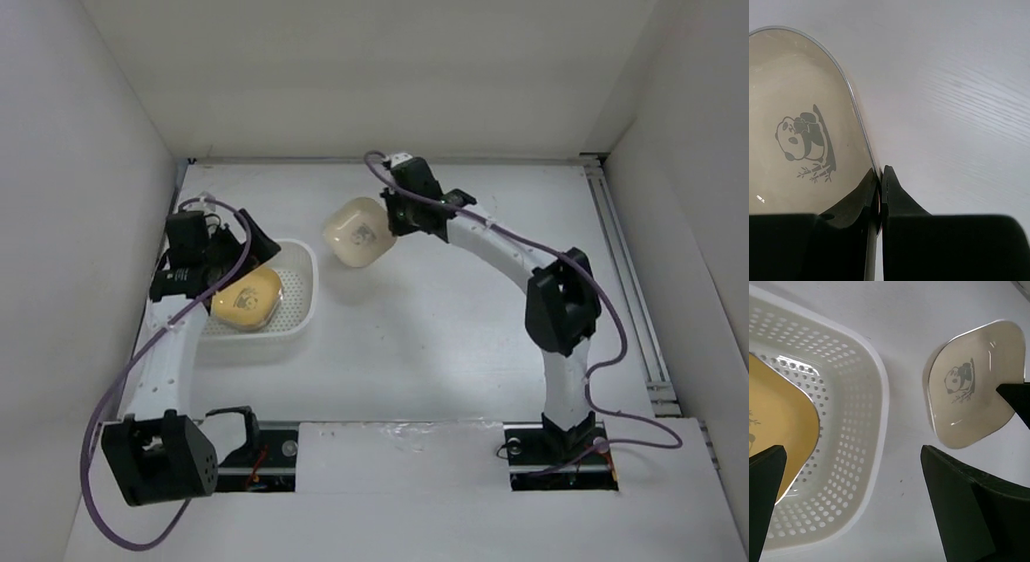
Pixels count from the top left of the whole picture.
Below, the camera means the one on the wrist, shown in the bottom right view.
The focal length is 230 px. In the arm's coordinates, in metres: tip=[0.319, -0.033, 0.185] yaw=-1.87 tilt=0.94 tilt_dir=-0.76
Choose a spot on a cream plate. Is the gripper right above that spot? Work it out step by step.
Cream plate: pixel (974, 386)
Where the gripper would land: (802, 433)
Gap right in the image ≈ 0.229 m
Gap up in the image ≈ 0.054 m
Image right, in the arm's axes = (cos(yaw), sin(yaw)) = (cos(-1.87), sin(-1.87)) = (-0.295, -0.956)
Image up, in the arm's axes = (-sin(yaw), cos(yaw)) = (0.956, -0.295)
Move = gap right × image right + gap up × image up = 0.229 × (-0.295, -0.956) + 0.054 × (0.956, -0.295) = (-0.016, -0.235) m
Target = tip + move = (0.319, -0.033) + (-0.016, -0.235) = (0.303, -0.268) m
Distance to move = √((-0.016)² + (-0.235)²) = 0.236 m
Lined up (within 0.02 m)? 0.236 ≥ 0.02, so no
